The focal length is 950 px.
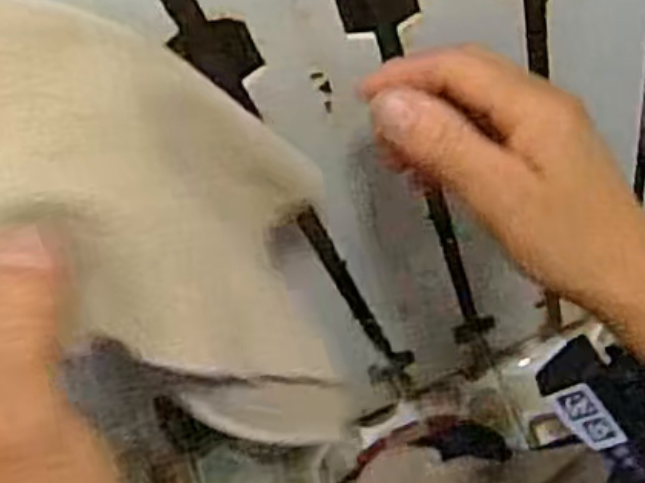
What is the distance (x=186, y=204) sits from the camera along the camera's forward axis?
0.363 m

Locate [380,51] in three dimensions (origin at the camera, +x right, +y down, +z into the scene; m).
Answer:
(0.028, -0.084, 0.426)

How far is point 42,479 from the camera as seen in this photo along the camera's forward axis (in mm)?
304

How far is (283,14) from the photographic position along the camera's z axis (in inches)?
15.45

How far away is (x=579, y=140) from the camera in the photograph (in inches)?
14.00

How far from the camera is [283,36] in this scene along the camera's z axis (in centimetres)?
40.2

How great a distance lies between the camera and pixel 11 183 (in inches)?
12.34

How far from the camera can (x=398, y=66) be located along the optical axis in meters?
0.389

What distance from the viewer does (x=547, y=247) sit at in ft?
1.153

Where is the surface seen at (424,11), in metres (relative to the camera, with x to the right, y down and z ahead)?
(0.045, -0.099, 0.408)

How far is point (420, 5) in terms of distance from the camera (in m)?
0.404
